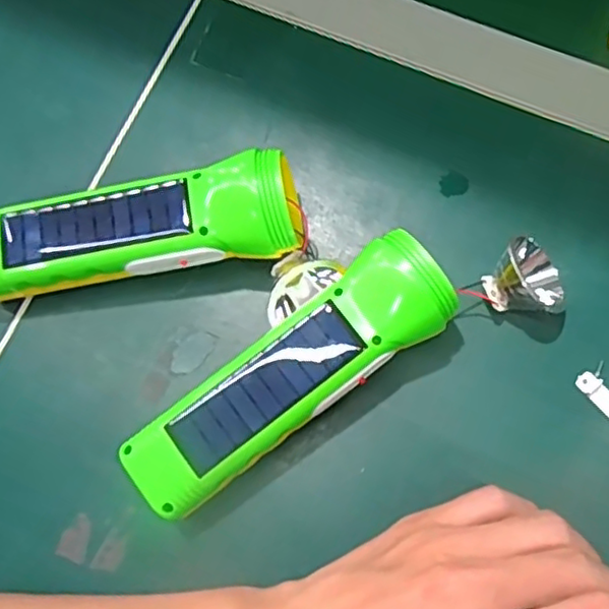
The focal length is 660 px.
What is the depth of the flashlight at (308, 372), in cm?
30.9
